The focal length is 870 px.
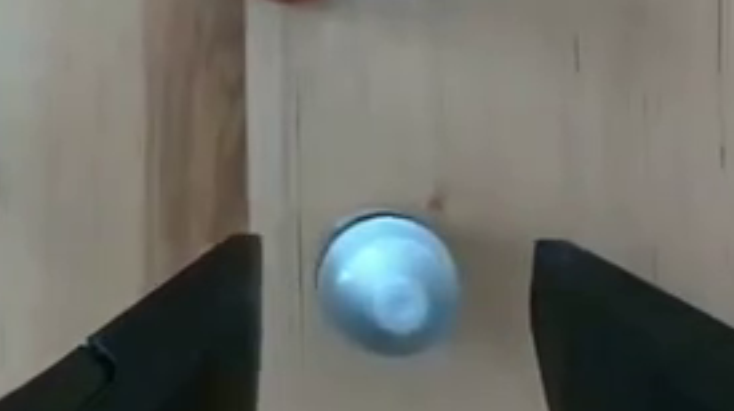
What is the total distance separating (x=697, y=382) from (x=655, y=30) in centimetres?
8.7

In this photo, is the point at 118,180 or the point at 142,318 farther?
the point at 118,180

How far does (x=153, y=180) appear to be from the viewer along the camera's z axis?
0.459 feet

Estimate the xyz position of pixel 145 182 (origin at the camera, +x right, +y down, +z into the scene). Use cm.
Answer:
(-3.6, -0.4, 14.0)

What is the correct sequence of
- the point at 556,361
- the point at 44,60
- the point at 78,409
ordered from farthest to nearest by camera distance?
the point at 44,60 > the point at 556,361 > the point at 78,409

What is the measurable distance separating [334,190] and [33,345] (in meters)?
0.055

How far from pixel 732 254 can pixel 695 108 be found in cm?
2.5

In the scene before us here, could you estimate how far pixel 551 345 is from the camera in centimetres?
10.1

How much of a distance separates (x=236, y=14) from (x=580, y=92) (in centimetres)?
5.8

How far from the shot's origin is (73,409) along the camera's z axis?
0.211 feet

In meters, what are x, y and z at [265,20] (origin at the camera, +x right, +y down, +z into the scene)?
(-0.017, -0.031, 0.140)

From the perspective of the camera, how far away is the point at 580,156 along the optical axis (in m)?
0.144

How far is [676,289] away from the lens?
0.145 meters

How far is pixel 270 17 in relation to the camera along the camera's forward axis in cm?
14.0

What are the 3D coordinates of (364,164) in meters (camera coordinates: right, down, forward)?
(-0.001, -0.007, 0.142)

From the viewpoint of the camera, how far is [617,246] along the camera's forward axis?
14.4 centimetres

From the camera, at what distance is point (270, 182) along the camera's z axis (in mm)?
141

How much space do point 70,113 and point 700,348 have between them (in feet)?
0.337

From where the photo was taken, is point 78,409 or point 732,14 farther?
point 732,14

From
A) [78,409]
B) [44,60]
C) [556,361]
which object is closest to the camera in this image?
[78,409]

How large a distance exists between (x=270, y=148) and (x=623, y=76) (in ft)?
0.195

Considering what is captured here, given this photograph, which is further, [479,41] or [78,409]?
[479,41]

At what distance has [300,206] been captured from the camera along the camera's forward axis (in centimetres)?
14.1
